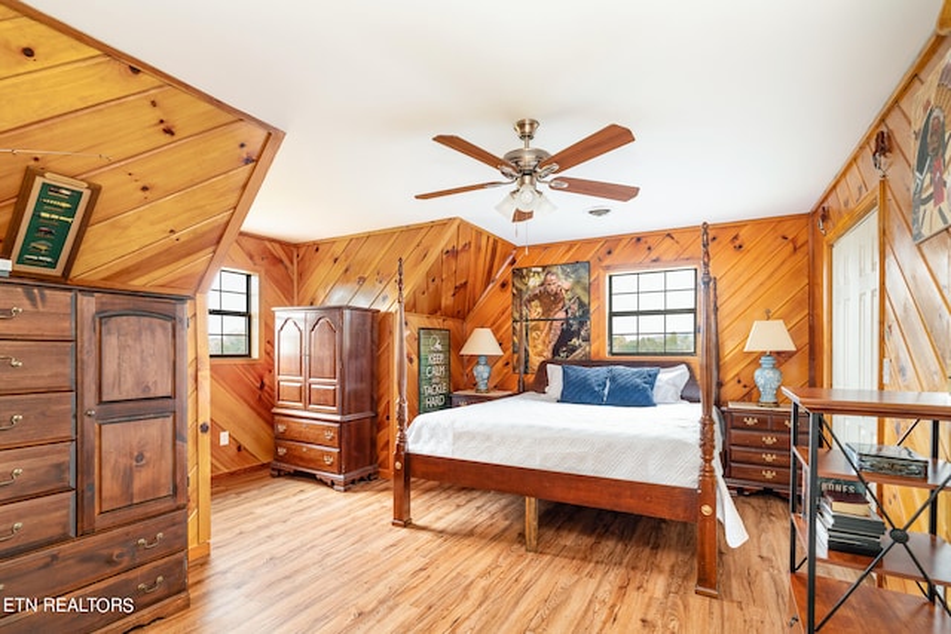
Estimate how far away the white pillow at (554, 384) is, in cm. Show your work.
Edge pixels: (555, 363), (553, 399)
Real size ≈ 36.9 cm
Size in pixels = √((555 - 553)² + (399 - 363)²) = 36 px
Focal length ≈ 480 px
Distance = focal length · real size / size in pixels = 480 · 36.9 / 36 = 492.0 cm
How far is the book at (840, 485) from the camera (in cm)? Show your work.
Edge pixels: (820, 486), (865, 489)
Real size ≈ 15.6 cm
Size in pixels = √((865 - 820)² + (489 - 486)²) = 45 px
Distance = focal length · real size / size in pixels = 480 · 15.6 / 45 = 166.4 cm
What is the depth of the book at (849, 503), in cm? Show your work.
Edge pixels: (821, 500), (870, 506)
Real size ≈ 16.0 cm
Size in pixels = √((870 - 821)² + (506 - 500)²) = 49 px
Distance = focal length · real size / size in pixels = 480 · 16.0 / 49 = 156.7 cm
